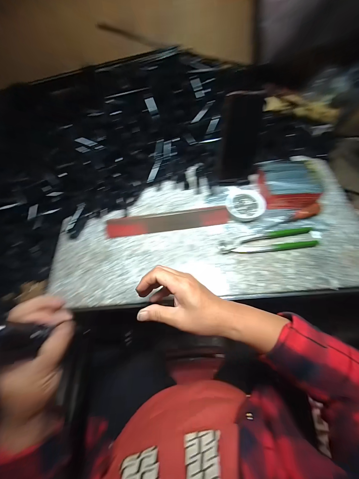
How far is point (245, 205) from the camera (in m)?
0.417
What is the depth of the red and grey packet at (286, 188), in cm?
44.6
